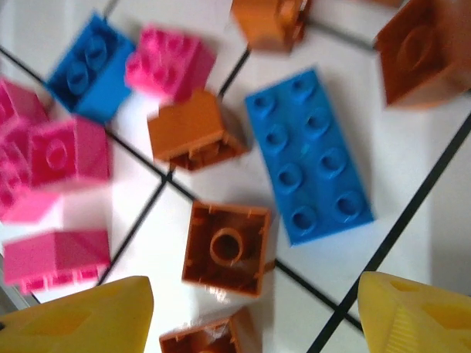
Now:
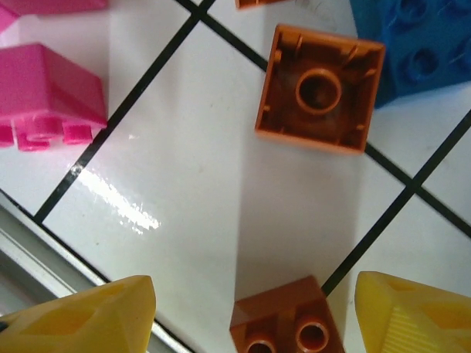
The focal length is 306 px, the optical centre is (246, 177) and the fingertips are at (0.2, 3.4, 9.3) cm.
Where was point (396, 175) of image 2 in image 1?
[325, 301]
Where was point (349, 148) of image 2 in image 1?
[247, 293]
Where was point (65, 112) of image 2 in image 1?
[74, 266]
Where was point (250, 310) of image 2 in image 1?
out of view
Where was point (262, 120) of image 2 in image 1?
[186, 271]
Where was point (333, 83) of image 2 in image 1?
[236, 240]
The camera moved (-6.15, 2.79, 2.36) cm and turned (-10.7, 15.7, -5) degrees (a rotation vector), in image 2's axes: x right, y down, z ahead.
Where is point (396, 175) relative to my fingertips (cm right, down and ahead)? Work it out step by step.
In image 1: (325, 301)
Lens distortion: small
Corrected for the turn = (325, 301) rotated by (10.7, -15.7, 5) degrees = (230, 238)
Shift in x = 230 - 396 = -166 px
Pixels from centre = 230 - 246 = -16 px
Depth = (focal length × move right - pixels from centre × move ahead) / shift = (306 × (-6.15) - (-16) × 2.36) / (-166) = (-1881.9 - (-37.76)) / (-166) = -1844.14 / (-166) = 11.1 cm
Right of the camera = (x - centre x) × depth / focal length = (396 - 246) × 11.1 / 306 = 5.4 cm
Down from the camera = (y - centre y) × depth / focal length = (175 - 177) × 11.1 / 306 = -0.1 cm
From the fingertips = (right, down, depth) - fingertips = (5.4, -0.1, 11.1) - (0.2, 3.4, 9.3) = (5.2, -3.5, 1.8) cm
Is that point where the fingertips would close? no
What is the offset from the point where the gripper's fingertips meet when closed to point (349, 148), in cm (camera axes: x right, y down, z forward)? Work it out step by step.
In image 1: (247, 293)
Lens distortion: small
Corrected for the turn = (247, 293) rotated by (10.7, -15.7, 5) degrees = (155, 230)
Shift in x = 155 - 349 = -194 px
Pixels from centre = 155 - 246 = -91 px
Depth = (focal length × move right - pixels from centre × move ahead) / shift = (306 × (-6.15) - (-91) × 2.36) / (-194) = (-1881.9 - (-214.76)) / (-194) = -1667.14 / (-194) = 8.6 cm
Right of the camera = (x - centre x) × depth / focal length = (349 - 246) × 8.6 / 306 = 2.9 cm
Down from the camera = (y - centre y) × depth / focal length = (148 - 177) × 8.6 / 306 = -0.8 cm
From the fingertips = (right, down, depth) - fingertips = (2.9, -0.8, 8.6) - (0.2, 3.4, 9.3) = (2.7, -4.2, -0.7) cm
Is that point where the fingertips would close? no
